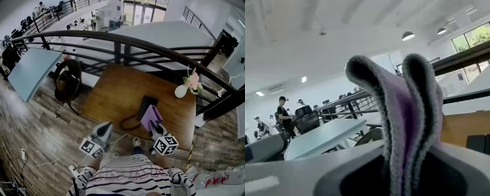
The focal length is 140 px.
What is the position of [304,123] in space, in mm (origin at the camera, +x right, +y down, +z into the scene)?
(-1516, 632, 3432)

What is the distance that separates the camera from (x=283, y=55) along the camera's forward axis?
5171mm

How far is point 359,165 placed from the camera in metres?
0.077

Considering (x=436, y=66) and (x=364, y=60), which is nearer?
(x=364, y=60)

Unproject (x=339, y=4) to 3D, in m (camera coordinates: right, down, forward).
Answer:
(-1.088, -3.041, 4.130)

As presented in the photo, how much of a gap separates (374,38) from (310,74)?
3.125 m

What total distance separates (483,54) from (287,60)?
243.50 inches

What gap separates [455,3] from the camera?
4.093m

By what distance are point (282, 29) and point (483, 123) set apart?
571.7cm

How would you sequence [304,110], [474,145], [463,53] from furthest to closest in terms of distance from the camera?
[304,110], [463,53], [474,145]

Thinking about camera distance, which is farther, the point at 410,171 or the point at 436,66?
the point at 436,66

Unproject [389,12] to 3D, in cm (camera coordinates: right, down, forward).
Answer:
(74.1, -347.7, 501.4)

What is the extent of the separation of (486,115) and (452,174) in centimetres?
65.8

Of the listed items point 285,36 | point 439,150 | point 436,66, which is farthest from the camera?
point 285,36

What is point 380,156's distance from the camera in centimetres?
8.5

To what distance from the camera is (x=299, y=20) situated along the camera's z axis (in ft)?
14.099

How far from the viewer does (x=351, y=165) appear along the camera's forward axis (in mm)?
78

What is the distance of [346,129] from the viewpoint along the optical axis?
1588mm

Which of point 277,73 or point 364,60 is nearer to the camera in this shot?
point 364,60

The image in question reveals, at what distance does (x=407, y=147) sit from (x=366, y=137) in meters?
1.459

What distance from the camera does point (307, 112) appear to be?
3.530m

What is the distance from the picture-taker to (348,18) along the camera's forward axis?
503.9 cm

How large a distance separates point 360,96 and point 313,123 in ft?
7.531
